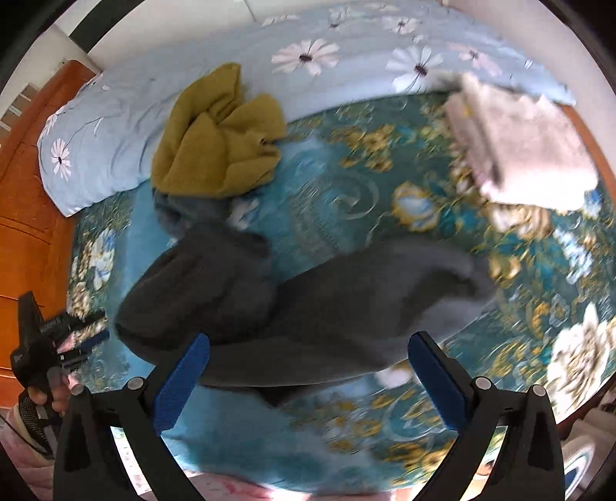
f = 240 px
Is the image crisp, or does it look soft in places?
It looks somewhat soft and smeared in places, though the main shapes are clear.
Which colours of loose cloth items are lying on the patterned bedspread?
Mustard yellow, dark grey, pale pink
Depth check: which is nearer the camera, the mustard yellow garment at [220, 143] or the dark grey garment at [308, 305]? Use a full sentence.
Looking at the mustard yellow garment at [220, 143] and the dark grey garment at [308, 305], the camera sits closer to the dark grey garment.
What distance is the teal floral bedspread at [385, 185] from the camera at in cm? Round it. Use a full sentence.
From the lens, the teal floral bedspread at [385, 185] is about 37 centimeters away.
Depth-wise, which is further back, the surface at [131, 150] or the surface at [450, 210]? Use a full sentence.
Between the surface at [131, 150] and the surface at [450, 210], the one lying at greater depth is the surface at [131, 150].
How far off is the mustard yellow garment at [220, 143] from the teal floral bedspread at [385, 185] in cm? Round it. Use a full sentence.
The vector from the teal floral bedspread at [385, 185] to the mustard yellow garment at [220, 143] has a length of 31 centimeters.
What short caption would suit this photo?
Crumpled cloth items on a bed
